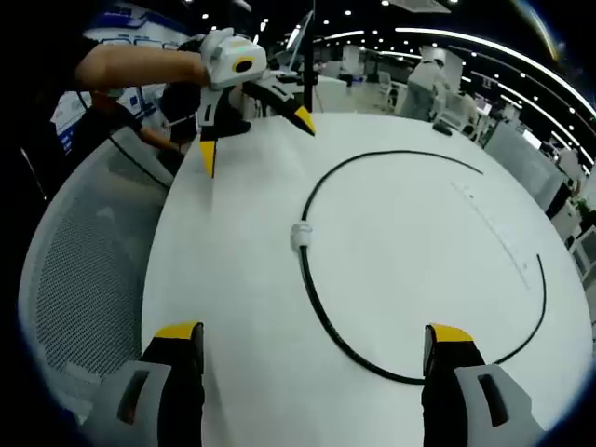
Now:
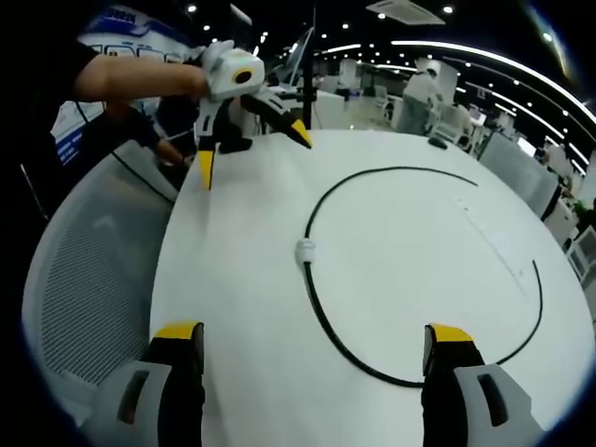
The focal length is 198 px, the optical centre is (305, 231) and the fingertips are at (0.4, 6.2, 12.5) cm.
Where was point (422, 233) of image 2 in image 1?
[426, 219]
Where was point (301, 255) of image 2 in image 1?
[297, 238]
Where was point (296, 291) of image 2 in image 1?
[292, 277]
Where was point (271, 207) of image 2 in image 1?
[270, 188]
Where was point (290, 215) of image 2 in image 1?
[288, 198]
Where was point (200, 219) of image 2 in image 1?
[199, 201]
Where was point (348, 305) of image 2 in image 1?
[346, 293]
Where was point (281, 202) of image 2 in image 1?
[280, 183]
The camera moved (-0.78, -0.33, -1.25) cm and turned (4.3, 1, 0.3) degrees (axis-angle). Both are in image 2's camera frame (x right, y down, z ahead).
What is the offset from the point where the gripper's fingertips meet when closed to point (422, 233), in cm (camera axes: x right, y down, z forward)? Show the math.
In image 1: (426, 219)
Lens distortion: too large to triangulate
Depth by eye: about 29.1 cm
Right of the camera: about 19.7 cm
Down from the camera: about 0.2 cm
Offset = (right, down, depth) - fingertips = (19.7, 0.2, 29.1) - (0.4, 6.2, 12.5) = (19.3, -6.0, 16.6) cm
Would closing now pinch that exact spot? no
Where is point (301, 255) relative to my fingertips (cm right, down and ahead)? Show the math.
In image 1: (297, 238)
Lens distortion: small
Corrected for the turn = (297, 238) rotated by (-4.3, -1, -0.3) degrees = (294, 253)
Disparity in x = 294 - 301 = -7 px, too small to triangulate
Depth by eye: about 24.6 cm
Right of the camera = (x - centre x) * depth / focal length = (301 - 305) * 24.6 / 198 = -0.5 cm
Down from the camera = (y - centre y) * depth / focal length = (255 - 231) * 24.6 / 198 = 3.0 cm
Offset = (right, down, depth) - fingertips = (-0.5, 3.0, 24.6) - (0.4, 6.2, 12.5) = (-0.9, -3.2, 12.1) cm
Would closing now pinch that exact spot? no
